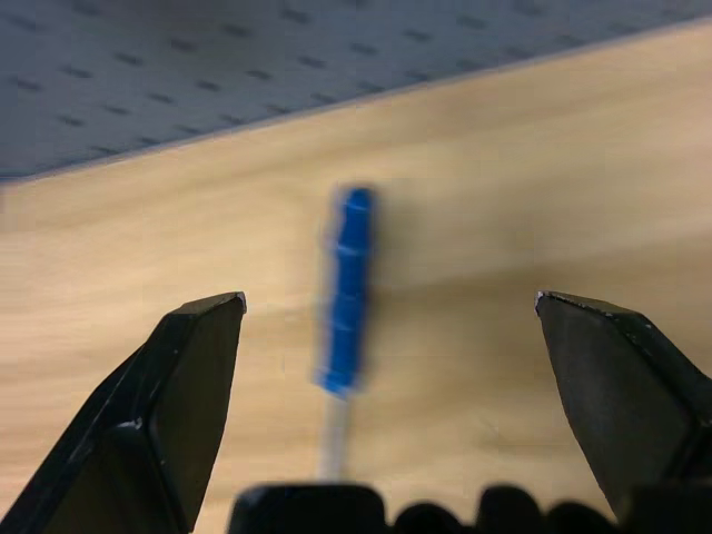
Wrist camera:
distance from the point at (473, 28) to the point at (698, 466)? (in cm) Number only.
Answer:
19.8
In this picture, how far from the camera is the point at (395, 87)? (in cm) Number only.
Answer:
23.2
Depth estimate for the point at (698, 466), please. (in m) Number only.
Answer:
0.061
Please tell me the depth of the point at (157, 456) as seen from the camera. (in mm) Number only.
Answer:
62
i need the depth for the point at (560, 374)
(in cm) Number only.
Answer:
9.5
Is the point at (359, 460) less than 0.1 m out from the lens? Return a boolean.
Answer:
false
